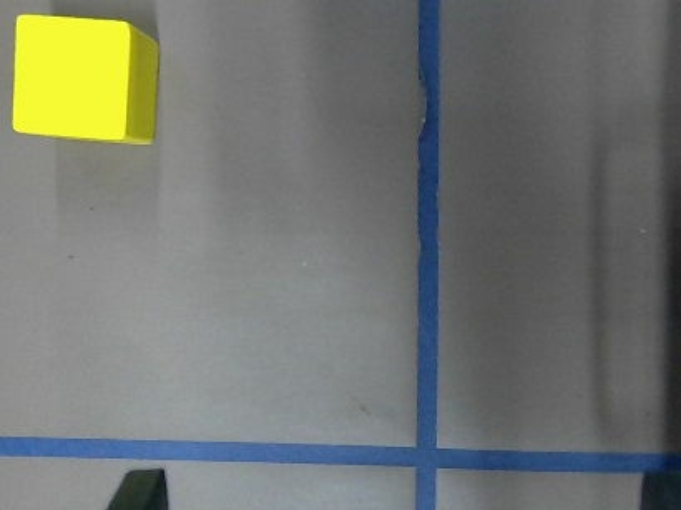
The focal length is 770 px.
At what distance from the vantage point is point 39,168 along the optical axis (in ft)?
1.23

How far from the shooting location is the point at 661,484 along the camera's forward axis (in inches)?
5.55

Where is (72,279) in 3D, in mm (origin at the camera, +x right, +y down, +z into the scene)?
(-133, 12, 379)

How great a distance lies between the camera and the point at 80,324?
0.38m

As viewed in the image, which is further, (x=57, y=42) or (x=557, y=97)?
(x=557, y=97)

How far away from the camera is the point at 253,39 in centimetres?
36.8

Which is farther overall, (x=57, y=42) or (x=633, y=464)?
(x=633, y=464)

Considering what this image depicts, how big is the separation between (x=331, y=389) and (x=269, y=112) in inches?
5.51

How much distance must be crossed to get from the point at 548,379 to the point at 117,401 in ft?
0.70

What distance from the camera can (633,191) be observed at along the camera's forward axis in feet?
1.22

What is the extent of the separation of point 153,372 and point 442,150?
0.18 meters

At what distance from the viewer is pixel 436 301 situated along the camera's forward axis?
0.38m

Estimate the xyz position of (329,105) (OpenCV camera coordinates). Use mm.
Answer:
(-5, -72, 370)

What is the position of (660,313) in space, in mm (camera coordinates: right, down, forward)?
(154, 28, 375)

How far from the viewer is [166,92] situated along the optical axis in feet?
1.22

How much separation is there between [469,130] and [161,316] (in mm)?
176

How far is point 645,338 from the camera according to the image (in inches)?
14.81

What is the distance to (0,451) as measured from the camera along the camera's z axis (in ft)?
1.27

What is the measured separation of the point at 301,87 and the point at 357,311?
0.11 meters

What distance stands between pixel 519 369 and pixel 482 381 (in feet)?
0.06
